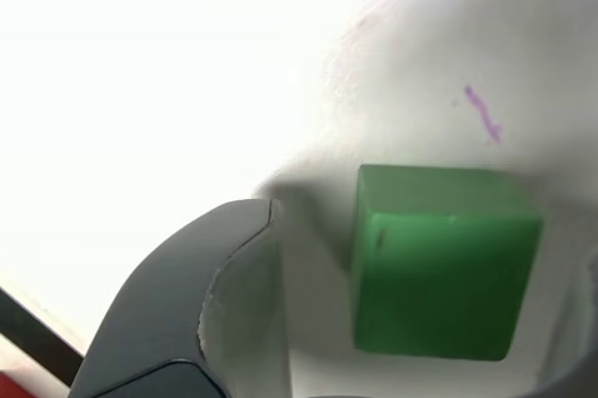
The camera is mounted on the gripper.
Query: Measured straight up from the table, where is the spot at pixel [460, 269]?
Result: around 4.2 cm
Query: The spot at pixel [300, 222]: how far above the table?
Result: around 0.0 cm
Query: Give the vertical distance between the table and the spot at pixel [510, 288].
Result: around 4.1 cm
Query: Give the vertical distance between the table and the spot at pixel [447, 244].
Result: around 4.2 cm
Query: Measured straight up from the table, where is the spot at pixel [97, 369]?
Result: around 8.8 cm
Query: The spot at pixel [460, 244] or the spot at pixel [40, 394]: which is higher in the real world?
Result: the spot at pixel [460, 244]
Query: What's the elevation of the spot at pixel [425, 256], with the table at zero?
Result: around 4.2 cm
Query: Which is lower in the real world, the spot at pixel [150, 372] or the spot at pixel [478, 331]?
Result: the spot at pixel [478, 331]
